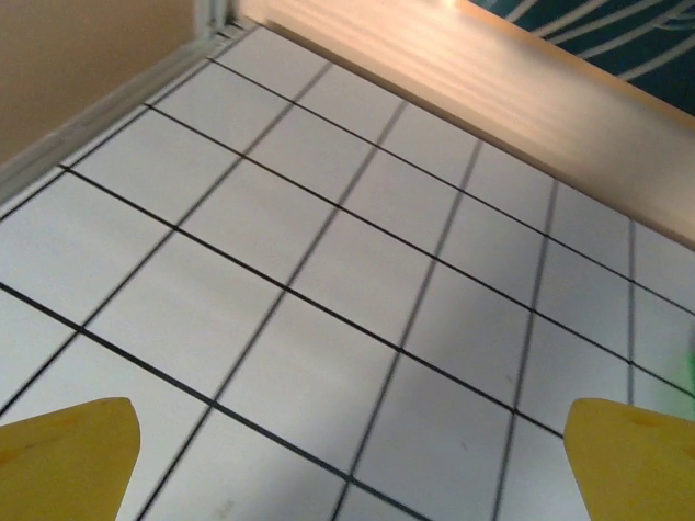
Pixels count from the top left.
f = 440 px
Would you say the point at 274,191 lies more than 94 cm from where the camera is? Return JSON.
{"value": false}

Tell me: the point at 547,74 or the point at 80,432, which is nearer the camera? Return JSON.
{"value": "point at 80,432"}

Tell me whether the point at 161,298 is closer to the camera than the point at 115,174. Return JSON.
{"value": true}

